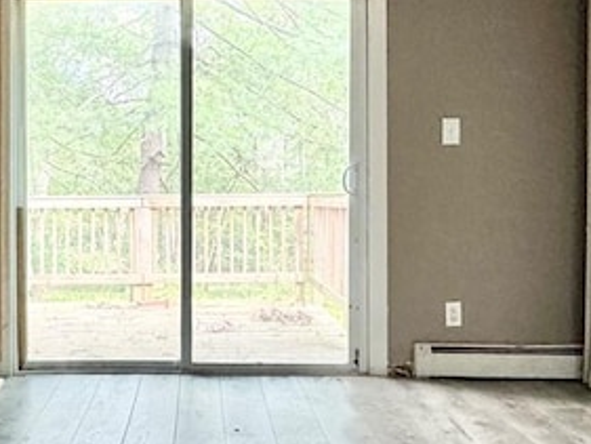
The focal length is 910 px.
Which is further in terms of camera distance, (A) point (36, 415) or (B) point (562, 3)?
(B) point (562, 3)

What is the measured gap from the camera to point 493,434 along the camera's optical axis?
3.48m

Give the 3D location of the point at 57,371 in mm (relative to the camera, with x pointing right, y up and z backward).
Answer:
(-1168, -734, -4382)

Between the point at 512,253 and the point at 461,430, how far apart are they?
122 centimetres

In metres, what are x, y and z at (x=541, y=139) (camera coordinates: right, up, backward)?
(1.17, 0.40, -4.49)

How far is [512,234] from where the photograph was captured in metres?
4.49

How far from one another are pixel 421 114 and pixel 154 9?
1403 mm

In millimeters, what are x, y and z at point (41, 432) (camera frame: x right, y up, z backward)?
(-954, -789, -3342)

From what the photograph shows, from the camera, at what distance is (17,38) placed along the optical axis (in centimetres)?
433

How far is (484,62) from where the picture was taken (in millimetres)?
4470

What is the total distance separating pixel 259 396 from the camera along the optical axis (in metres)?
4.01

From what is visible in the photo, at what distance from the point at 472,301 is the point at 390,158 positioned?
0.79m

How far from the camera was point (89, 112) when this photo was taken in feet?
14.6

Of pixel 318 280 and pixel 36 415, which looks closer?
pixel 36 415

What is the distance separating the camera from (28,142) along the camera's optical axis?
14.5 ft

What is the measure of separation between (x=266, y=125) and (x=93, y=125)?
86 centimetres

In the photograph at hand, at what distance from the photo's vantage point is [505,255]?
14.7 feet

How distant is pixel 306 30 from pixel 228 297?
1388 millimetres

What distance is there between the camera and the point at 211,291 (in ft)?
14.9

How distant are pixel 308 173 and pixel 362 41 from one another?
0.70 meters
